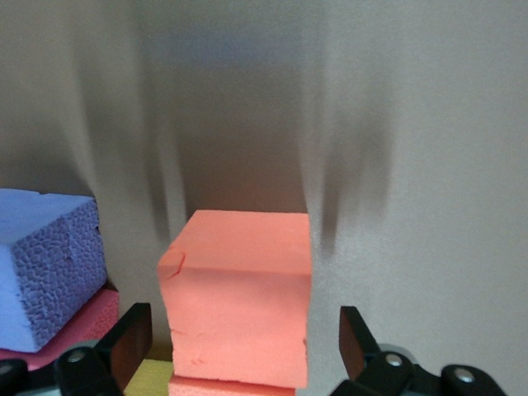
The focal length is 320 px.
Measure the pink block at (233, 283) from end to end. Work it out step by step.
Physical size ≈ 8.0 cm
Edge pixels: (230, 380), (236, 211)
Size in pixels = √((236 − 230)² + (380 − 211)²) = 169 px
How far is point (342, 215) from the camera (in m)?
0.173
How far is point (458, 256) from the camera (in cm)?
17.5
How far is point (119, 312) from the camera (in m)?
0.212
